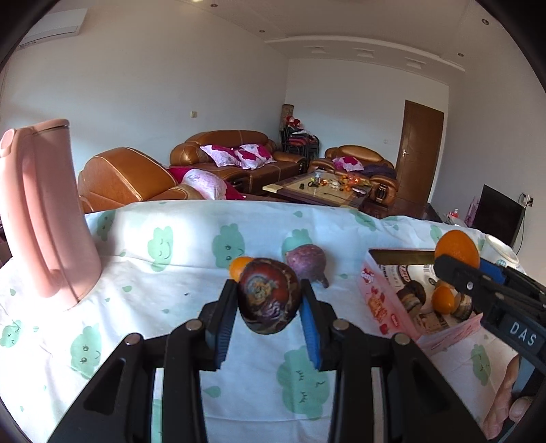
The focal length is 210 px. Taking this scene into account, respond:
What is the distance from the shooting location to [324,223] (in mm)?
291

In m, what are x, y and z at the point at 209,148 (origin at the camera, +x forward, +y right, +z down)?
(2.258, -0.672, -1.002)

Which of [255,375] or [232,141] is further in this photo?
[232,141]

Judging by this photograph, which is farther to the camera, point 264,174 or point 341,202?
point 264,174

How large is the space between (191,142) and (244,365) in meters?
2.672

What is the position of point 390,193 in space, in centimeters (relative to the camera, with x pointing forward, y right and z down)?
(287.1, 196.9, -63.2)

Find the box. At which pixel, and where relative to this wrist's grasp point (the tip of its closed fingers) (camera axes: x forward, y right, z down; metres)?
[382, 300], offset (0.065, 0.127, 0.039)

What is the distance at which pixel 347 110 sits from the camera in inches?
138.40

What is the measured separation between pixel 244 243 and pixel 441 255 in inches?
8.88

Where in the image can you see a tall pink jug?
(44,211)

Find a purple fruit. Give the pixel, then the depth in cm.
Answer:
[306,263], 23.2 cm

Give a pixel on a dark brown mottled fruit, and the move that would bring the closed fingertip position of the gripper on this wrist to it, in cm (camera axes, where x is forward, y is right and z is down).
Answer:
[269, 296], offset (-3.3, 0.2, -0.4)

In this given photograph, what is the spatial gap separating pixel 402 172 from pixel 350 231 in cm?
436.5

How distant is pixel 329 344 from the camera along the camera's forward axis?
6.7 centimetres

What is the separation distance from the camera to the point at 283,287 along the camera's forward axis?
0.323 feet

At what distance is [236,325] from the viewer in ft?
0.629

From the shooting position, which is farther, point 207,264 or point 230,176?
point 230,176

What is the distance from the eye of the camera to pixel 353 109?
3.451 meters

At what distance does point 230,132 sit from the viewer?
109.87 inches

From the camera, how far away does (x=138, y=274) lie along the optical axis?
0.761 ft

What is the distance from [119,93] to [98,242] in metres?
2.218
